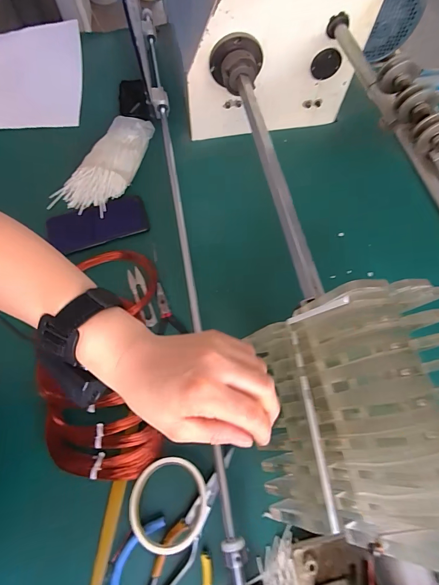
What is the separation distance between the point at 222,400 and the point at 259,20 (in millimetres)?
529

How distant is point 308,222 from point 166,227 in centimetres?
36.1

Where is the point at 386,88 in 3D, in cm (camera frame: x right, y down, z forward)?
(17.8, -21.8, 31.6)

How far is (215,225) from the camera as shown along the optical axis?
81.1cm

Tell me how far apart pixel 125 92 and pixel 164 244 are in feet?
1.160

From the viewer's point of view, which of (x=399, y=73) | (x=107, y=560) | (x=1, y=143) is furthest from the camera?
(x=1, y=143)

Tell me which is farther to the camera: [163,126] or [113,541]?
[163,126]

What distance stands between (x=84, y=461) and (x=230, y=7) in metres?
0.637

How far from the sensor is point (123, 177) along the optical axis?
1.842 feet

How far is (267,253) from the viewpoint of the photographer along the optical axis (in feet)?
2.746

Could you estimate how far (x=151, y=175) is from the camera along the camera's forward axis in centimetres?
70.7

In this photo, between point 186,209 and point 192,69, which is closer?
point 192,69

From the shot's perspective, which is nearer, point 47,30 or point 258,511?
point 258,511

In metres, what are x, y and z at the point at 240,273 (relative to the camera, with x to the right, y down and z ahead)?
(0.057, -0.060, 0.859)

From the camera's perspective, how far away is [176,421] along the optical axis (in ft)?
0.761

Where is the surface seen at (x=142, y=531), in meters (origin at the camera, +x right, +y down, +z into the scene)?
(-0.088, 0.268, 0.407)

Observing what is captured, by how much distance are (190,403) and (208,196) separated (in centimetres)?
62.0

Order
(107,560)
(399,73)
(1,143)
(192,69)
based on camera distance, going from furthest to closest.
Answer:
(1,143) → (192,69) → (107,560) → (399,73)

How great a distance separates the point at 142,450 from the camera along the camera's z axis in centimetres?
42.7

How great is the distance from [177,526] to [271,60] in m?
0.680

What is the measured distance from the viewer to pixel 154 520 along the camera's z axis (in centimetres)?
41.7

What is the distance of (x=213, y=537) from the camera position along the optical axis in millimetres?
411

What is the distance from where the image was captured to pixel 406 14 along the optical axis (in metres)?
0.599
